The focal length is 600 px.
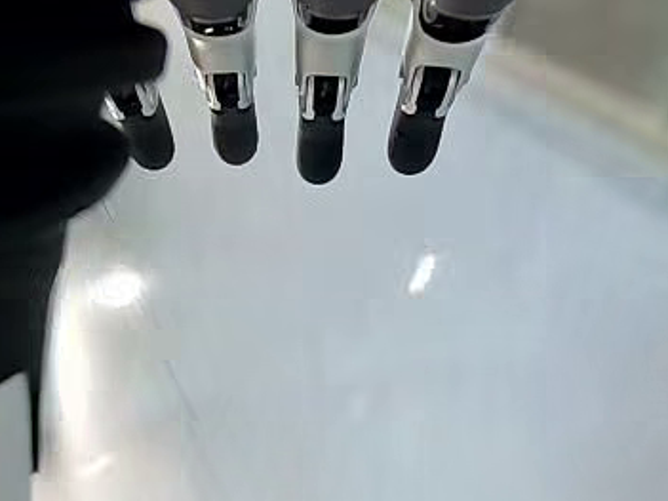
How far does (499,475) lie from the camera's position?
18.59 inches

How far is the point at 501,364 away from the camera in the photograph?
0.474 meters

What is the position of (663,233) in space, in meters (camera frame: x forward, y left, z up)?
(0.388, -0.196, 0.009)

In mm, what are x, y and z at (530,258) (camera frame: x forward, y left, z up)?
(456, -141, -6)

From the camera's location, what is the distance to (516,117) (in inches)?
18.37

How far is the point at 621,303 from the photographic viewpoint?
407mm

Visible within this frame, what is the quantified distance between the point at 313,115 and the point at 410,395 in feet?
1.295

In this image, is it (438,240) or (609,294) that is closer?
(609,294)

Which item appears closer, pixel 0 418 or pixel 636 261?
pixel 0 418

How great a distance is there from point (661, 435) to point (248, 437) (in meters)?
0.487

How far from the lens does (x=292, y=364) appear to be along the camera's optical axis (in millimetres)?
675

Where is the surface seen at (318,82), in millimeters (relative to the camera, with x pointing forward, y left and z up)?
(178, 5, 48)

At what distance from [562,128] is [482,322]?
6.01 inches

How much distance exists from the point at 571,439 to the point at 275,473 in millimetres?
383

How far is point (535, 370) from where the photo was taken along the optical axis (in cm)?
45.2

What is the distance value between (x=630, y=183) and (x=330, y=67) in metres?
0.300

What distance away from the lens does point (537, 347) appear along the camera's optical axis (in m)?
0.450

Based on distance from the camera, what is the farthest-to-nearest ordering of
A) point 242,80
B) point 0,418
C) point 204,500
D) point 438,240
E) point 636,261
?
1. point 204,500
2. point 438,240
3. point 636,261
4. point 242,80
5. point 0,418

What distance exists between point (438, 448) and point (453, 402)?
0.046m

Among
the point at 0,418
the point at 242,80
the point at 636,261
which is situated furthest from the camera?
the point at 636,261

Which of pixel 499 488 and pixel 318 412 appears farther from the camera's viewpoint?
pixel 318 412

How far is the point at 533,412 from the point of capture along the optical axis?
0.452 metres

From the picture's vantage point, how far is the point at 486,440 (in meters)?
0.482
